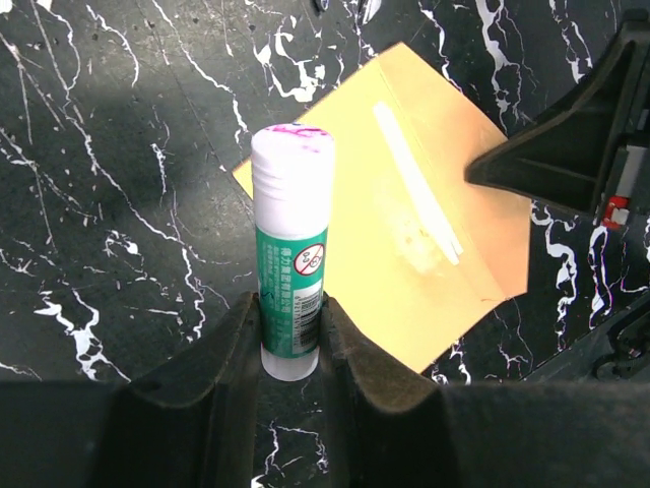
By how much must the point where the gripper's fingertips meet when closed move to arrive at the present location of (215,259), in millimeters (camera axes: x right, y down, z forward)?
(-55, -9, 117)

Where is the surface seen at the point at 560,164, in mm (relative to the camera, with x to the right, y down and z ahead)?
(138, -47, 266)

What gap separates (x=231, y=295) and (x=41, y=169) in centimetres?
12.7

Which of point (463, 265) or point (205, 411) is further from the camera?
point (463, 265)

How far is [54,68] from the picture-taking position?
20.5 centimetres

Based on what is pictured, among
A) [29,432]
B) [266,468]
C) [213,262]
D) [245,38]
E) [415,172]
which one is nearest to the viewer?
[29,432]

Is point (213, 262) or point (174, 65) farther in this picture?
point (213, 262)

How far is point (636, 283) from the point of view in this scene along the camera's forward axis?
43.2 centimetres

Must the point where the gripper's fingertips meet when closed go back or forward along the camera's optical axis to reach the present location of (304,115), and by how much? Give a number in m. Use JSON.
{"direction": "forward", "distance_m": 0.109}

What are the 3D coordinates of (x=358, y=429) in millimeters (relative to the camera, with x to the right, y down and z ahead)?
(4, 26, 61)

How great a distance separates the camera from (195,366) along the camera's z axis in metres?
0.08

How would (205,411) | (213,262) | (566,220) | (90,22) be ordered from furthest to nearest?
(566,220) → (213,262) → (90,22) → (205,411)

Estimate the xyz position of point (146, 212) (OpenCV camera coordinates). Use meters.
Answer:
(-0.101, -0.017, 0.242)

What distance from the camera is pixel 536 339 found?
40.2cm

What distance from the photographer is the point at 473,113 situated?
300 millimetres

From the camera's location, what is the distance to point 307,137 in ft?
0.34

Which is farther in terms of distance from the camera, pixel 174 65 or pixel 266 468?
pixel 266 468

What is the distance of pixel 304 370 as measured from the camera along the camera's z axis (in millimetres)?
143

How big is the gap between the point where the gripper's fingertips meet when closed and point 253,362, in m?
0.04

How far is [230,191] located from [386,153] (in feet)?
0.34

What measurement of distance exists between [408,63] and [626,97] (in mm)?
116

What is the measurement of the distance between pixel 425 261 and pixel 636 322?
0.27 metres

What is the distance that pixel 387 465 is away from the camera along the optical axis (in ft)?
0.18

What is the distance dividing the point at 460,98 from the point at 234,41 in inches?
5.94

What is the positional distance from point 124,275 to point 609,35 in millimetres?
371

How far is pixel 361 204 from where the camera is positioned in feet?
0.95

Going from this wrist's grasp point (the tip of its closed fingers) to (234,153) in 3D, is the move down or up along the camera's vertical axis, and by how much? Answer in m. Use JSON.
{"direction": "up", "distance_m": 0.071}
